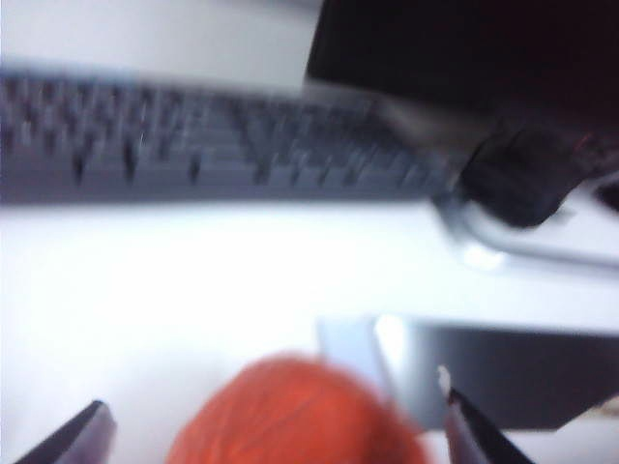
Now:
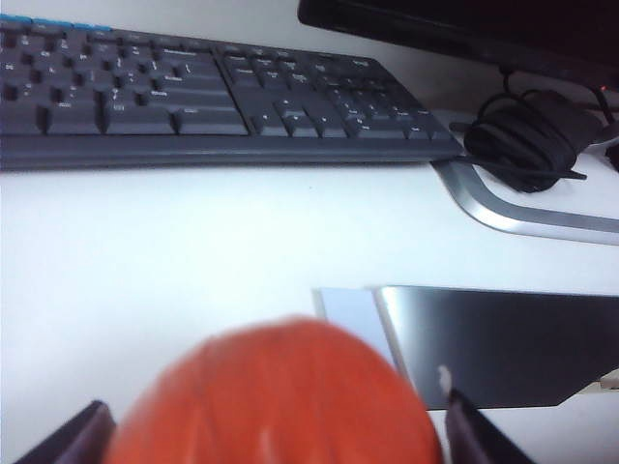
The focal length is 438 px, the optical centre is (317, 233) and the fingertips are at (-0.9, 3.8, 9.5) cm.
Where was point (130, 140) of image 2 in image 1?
[154, 178]
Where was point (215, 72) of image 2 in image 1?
[230, 114]
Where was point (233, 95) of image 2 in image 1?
[247, 135]
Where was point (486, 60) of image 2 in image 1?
[479, 108]
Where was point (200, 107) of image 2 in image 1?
[217, 146]
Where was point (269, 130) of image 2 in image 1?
[279, 169]
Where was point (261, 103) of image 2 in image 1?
[273, 143]
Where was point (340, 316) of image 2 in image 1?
[338, 345]
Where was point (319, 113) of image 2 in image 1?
[325, 152]
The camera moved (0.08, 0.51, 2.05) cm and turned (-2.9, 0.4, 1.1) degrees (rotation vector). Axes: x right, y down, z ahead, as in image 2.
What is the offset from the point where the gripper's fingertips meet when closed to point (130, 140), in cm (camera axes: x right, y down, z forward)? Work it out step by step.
Match in image 1: (154, 178)
Lens distortion: small
With the camera's turn undone = (154, 178) rotated by (2.9, -0.4, -1.1) degrees = (148, 158)
Parallax in x = 148 - 130 = 18 px
Pixels from centre = 148 - 317 = -169 px
Depth = (focal length · move right - pixels from centre · move ahead) / parallax = (438 · 0.08 - (-169) · 2.05) / 18 = (35.04 - (-346.45)) / 18 = 381.49 / 18 = 21.2 cm
Right of the camera = (x - centre x) · depth / focal length = (130 - 317) · 21.2 / 438 = -9.1 cm
Down from the camera = (y - centre y) · depth / focal length = (140 - 233) · 21.2 / 438 = -4.5 cm
Offset = (right, down, depth) - fingertips = (-9.1, -4.5, 21.2) - (-0.9, 3.8, 9.5) = (-8.2, -8.3, 11.7) cm
Is that point where the fingertips would close? no
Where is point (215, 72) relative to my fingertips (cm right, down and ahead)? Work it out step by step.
Match in image 1: (230, 114)
Lens distortion: small
With the camera's turn undone = (230, 114) rotated by (2.9, -0.4, -1.1) degrees = (223, 91)
Parallax in y = 91 - 72 = 19 px
Pixels from centre = 91 - 233 = -142 px
Depth = (focal length · move down - pixels from centre · move ahead) / parallax = (438 · 0.51 - (-142) · 2.05) / 19 = (223.38 - (-291.1)) / 19 = 514.48 / 19 = 27.1 cm
Right of the camera = (x - centre x) · depth / focal length = (215 - 317) · 27.1 / 438 = -6.3 cm
Down from the camera = (y - centre y) · depth / focal length = (72 - 233) · 27.1 / 438 = -10.0 cm
Offset = (right, down, depth) - fingertips = (-6.3, -10.0, 27.1) - (-0.9, 3.8, 9.5) = (-5.4, -13.8, 17.6) cm
Is that point where the fingertips would close? no
